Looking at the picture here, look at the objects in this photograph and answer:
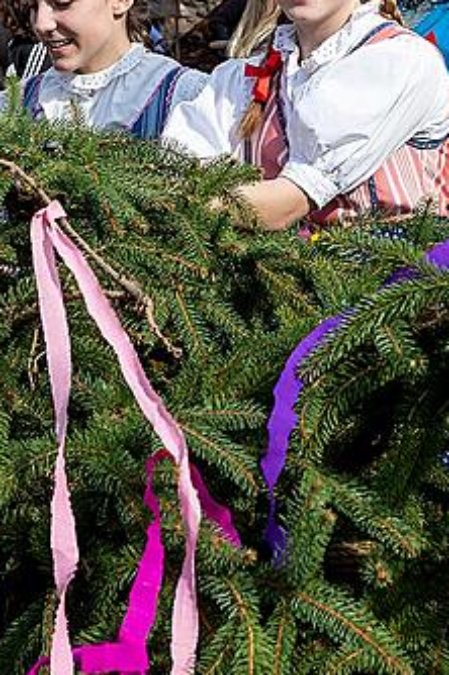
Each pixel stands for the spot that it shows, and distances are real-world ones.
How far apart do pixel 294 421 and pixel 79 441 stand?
261 millimetres

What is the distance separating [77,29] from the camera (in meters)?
3.12

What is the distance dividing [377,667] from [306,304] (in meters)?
0.55

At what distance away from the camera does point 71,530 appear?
1.70m

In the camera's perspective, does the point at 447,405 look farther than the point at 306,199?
No

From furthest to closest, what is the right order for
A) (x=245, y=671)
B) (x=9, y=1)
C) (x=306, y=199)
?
(x=9, y=1), (x=306, y=199), (x=245, y=671)

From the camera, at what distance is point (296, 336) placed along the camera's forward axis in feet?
5.95

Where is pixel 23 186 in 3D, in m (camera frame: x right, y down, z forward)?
(-0.26, -0.19, 2.00)

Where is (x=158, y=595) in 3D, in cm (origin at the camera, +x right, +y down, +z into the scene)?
(-7, 28, 171)

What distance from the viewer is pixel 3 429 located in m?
1.80

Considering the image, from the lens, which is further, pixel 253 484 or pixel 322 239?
pixel 322 239

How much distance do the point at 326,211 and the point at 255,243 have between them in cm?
61

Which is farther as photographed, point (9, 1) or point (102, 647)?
point (9, 1)

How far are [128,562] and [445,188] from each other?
134cm

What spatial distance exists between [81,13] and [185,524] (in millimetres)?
1723

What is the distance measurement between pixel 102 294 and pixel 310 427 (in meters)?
0.33

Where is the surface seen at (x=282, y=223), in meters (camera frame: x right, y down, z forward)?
(0.09, -0.17, 2.36)

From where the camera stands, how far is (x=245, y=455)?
67.4 inches

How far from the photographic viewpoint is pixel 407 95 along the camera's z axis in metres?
2.63

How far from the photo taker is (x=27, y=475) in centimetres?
181

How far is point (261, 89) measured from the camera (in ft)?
9.18

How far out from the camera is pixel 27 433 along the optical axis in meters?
1.88

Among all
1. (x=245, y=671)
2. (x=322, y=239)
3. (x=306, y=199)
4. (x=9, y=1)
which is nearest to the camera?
(x=245, y=671)
